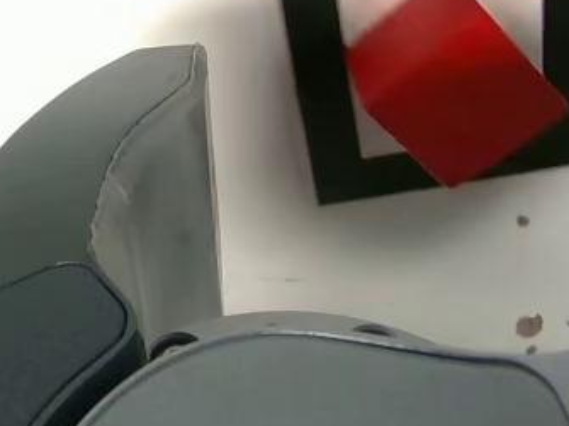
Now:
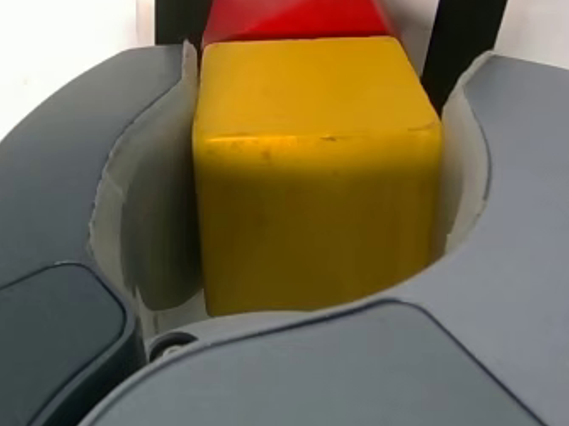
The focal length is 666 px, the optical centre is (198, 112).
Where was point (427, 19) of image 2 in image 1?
[534, 23]
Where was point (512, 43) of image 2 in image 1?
out of view
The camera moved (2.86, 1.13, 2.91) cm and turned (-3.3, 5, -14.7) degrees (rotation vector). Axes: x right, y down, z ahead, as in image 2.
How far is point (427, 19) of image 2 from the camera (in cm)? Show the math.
Same point in image 1: (534, 23)
Lens distortion: small
With the camera's turn undone = (534, 23) rotated by (3.3, -5, 14.7) degrees = (482, 67)
Disparity in x = 482 - 427 = 55 px
Pixels from centre = 482 - 198 = 284 px
Depth = (focal length · move right - pixels from centre · move ahead) / disparity = (666 · 2.86 - 284 · 2.91) / 55 = (1904.76 - 826.44) / 55 = 1078.32 / 55 = 19.6 cm
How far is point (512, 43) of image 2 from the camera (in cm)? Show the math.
Same point in image 1: out of view, so can't triangulate
Depth ≈ 18.7 cm
